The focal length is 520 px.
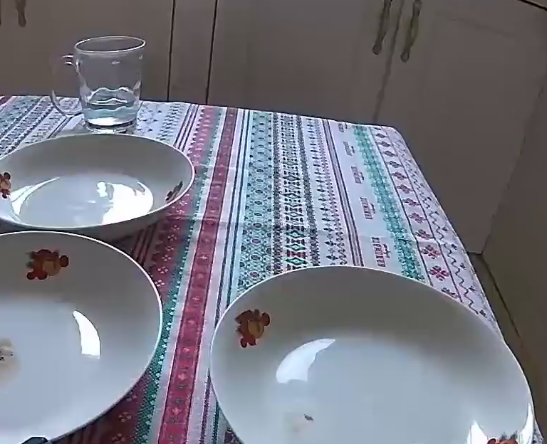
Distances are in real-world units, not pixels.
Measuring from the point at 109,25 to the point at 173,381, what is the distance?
99.1 centimetres

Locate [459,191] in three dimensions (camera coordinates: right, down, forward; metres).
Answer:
(0.464, -0.090, 1.275)

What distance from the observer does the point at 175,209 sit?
0.45m

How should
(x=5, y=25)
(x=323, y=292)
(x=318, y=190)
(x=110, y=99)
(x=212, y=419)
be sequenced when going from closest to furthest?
(x=212, y=419) < (x=323, y=292) < (x=318, y=190) < (x=110, y=99) < (x=5, y=25)

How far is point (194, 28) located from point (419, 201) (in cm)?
74.8

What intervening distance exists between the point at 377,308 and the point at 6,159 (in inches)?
13.43

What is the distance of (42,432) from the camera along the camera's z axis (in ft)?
0.76

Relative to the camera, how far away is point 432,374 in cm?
30.6

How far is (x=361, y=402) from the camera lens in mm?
283

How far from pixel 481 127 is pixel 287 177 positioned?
837 millimetres

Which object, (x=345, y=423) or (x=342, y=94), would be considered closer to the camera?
(x=345, y=423)

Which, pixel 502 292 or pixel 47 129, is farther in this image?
pixel 502 292

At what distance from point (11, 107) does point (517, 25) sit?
1026 millimetres

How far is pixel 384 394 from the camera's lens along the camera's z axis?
29.0cm

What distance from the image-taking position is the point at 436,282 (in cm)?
40.6

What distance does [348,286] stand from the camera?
0.34 m

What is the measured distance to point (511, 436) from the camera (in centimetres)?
24.8

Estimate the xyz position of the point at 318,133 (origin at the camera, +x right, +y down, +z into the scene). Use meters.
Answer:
(0.055, -0.109, 0.644)

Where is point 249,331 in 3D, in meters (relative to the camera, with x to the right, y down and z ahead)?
(-0.014, 0.063, 0.299)

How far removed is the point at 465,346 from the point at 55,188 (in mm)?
363

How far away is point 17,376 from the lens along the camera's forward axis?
262 millimetres

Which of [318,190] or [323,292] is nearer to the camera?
[323,292]

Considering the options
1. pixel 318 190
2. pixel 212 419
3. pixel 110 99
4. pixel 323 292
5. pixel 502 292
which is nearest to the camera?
pixel 212 419
